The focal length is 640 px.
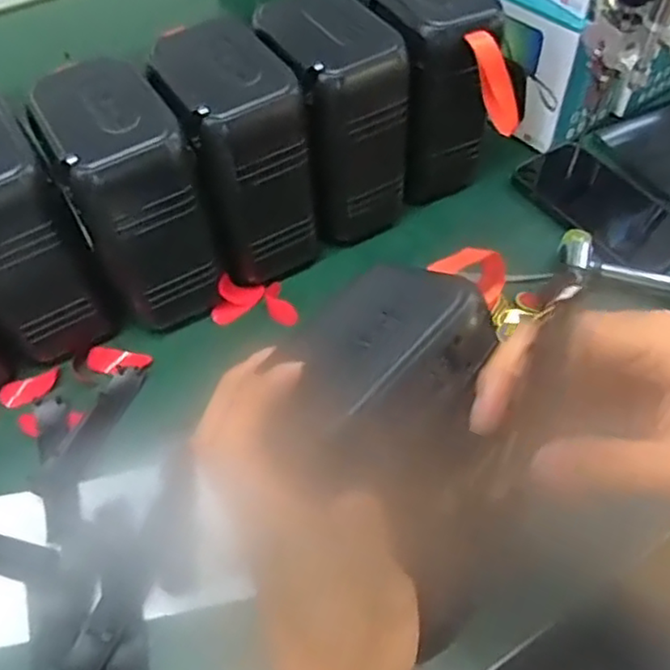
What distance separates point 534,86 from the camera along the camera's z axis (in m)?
0.54

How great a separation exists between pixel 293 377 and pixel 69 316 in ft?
0.79

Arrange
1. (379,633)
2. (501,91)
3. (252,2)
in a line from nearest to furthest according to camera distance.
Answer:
(379,633) < (501,91) < (252,2)

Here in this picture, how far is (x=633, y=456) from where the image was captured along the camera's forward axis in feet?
0.84

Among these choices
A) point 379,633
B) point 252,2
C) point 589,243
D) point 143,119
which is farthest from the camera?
point 252,2

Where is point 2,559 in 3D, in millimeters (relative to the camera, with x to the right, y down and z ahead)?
(-195, 131, 376)

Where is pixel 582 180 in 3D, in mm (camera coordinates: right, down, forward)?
(259, -161, 674)

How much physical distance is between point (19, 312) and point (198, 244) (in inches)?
4.83

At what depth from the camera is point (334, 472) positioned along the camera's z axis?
0.849ft

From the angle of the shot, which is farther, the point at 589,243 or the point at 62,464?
the point at 589,243

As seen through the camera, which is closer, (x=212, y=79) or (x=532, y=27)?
(x=212, y=79)

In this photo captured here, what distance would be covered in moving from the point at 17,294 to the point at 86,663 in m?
0.22

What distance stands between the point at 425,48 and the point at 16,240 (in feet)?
0.95

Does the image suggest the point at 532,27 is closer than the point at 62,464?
No

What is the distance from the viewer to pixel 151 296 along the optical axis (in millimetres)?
434

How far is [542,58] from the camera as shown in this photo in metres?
0.52

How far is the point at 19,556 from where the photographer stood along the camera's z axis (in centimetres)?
37.6

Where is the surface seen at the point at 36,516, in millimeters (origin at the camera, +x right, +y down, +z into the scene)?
(-181, 110, 390)

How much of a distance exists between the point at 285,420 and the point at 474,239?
308 mm

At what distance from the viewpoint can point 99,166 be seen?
0.36m

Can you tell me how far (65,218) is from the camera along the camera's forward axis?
38.9 centimetres

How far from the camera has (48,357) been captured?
0.45 m

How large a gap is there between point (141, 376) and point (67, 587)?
14.1 centimetres
